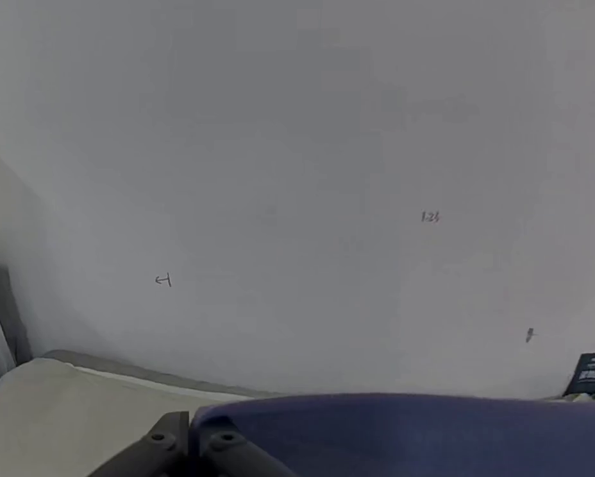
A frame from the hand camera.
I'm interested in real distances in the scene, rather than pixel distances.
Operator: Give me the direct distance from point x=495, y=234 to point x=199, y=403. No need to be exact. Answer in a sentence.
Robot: It comes to 0.80 m.
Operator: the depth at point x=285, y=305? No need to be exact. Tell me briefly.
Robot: About 0.88 m from the camera.
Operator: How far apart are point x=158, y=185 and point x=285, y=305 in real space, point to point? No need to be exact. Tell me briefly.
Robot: Estimated: 0.42 m.
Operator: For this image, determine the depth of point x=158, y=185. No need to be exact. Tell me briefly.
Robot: Roughly 0.81 m from the viewpoint.
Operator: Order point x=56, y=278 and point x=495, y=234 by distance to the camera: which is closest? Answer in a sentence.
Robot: That's point x=495, y=234.
